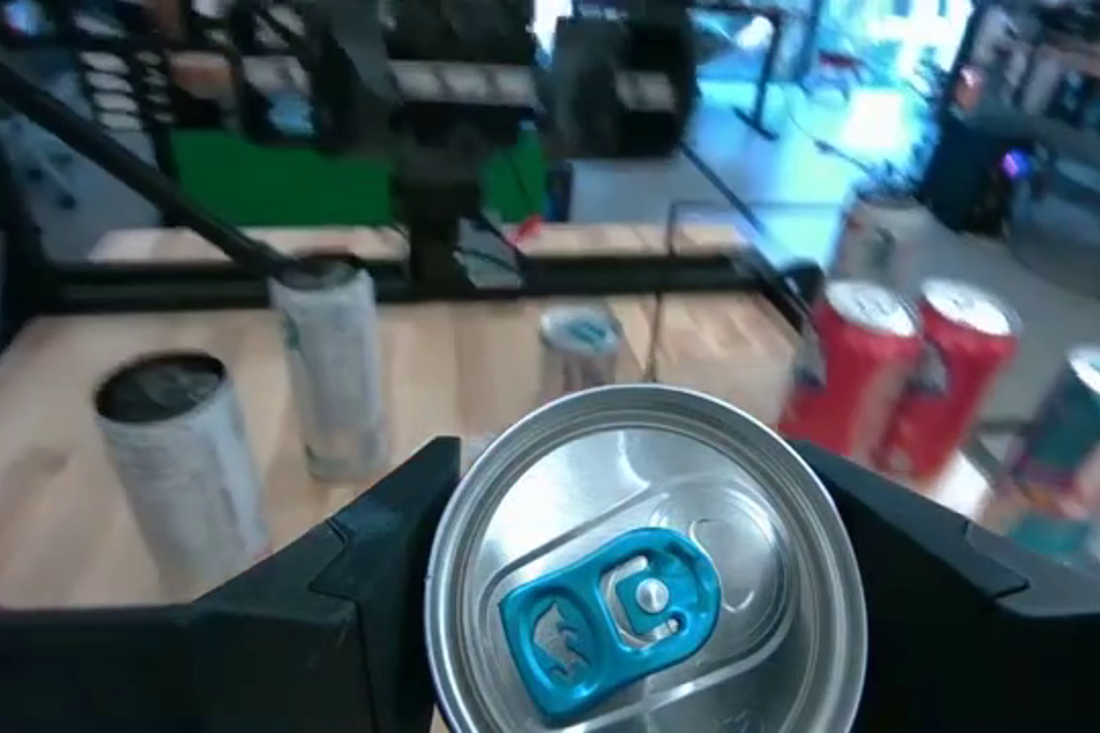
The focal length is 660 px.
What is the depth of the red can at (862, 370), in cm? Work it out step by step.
Physical size ~ 5.9 cm
Edges: (802, 350), (902, 384)
Apparent size = sqrt((902 - 802)**2 + (384 - 350)**2) = 106 px
Depth = focal length * physical size / apparent size = 660 * 5.9 / 106 = 36.7 cm
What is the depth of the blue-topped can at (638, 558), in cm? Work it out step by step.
Physical size ~ 4.9 cm
Edges: (430, 558), (854, 558)
Apparent size = 854 - 430 = 424 px
Depth = focal length * physical size / apparent size = 660 * 4.9 / 424 = 7.6 cm
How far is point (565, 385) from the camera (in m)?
0.401
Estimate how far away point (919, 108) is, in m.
4.508
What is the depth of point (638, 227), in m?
0.886
